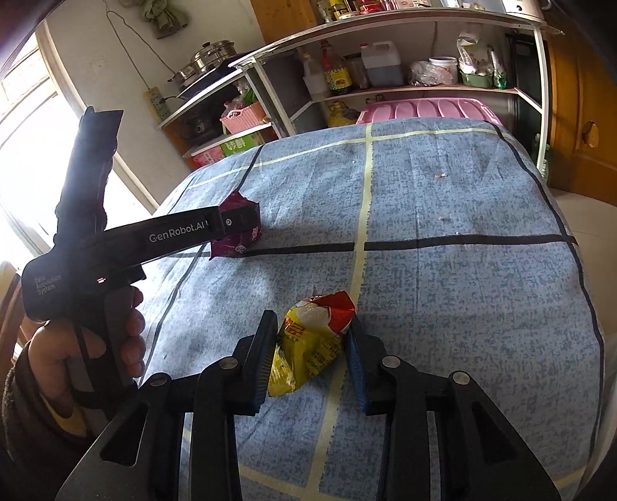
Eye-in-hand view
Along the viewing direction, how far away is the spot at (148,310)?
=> 207 millimeters
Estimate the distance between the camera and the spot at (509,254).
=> 105 millimeters
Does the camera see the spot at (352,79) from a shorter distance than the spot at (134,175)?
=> yes
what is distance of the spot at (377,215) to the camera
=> 168 millimeters
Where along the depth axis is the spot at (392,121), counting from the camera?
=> 248 millimeters
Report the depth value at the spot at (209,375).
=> 70 millimeters
